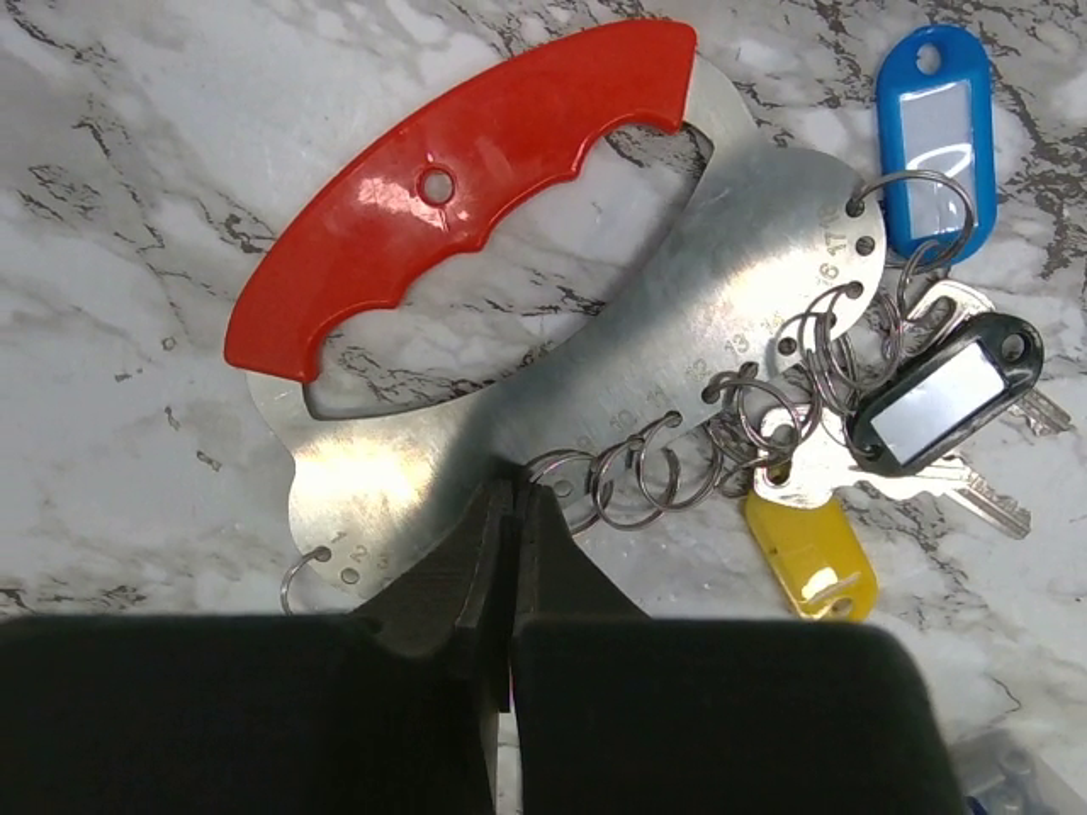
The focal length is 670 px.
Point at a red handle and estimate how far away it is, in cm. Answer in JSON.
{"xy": [512, 131], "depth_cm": 13.5}
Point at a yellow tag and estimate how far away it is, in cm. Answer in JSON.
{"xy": [812, 550], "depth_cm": 16.4}
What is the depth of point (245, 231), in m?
0.142
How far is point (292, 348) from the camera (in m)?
0.146
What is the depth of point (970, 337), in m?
0.150
